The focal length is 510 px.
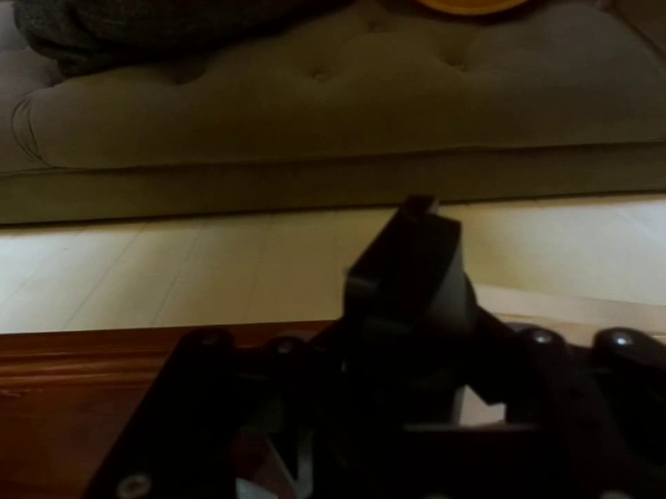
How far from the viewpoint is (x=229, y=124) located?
582 mm

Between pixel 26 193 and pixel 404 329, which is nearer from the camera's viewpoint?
pixel 404 329

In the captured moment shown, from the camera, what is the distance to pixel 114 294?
504 mm

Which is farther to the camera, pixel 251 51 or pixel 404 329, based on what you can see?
pixel 251 51

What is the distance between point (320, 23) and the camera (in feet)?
2.17

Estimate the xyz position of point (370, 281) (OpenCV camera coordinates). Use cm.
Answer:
(0.9, 0.8, 12.1)

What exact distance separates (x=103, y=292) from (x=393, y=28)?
1.583 feet

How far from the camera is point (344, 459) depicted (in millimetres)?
86

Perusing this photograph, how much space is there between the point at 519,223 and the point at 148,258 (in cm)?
43.2

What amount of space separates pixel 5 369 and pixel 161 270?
262 millimetres

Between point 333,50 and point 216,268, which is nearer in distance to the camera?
point 216,268

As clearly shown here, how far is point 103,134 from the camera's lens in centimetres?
57.4

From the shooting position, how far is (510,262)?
531 millimetres

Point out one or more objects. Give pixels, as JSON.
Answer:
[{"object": "black remote", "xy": [411, 260]}]

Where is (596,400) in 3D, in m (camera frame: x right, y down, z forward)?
(0.049, 0.028, 0.096)

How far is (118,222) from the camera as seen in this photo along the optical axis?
2.159 feet

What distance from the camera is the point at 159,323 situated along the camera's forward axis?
17.97 inches

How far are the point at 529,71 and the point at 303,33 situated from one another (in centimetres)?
27.7
